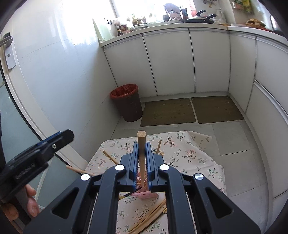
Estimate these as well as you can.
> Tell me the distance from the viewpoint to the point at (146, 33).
0.740 meters.
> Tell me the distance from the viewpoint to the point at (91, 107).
0.762 meters.
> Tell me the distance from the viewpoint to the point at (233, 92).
0.809 meters.
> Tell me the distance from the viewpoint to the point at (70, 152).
0.426 meters.
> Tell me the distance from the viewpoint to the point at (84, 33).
0.611 meters.
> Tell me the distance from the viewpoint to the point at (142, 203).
0.311 meters.
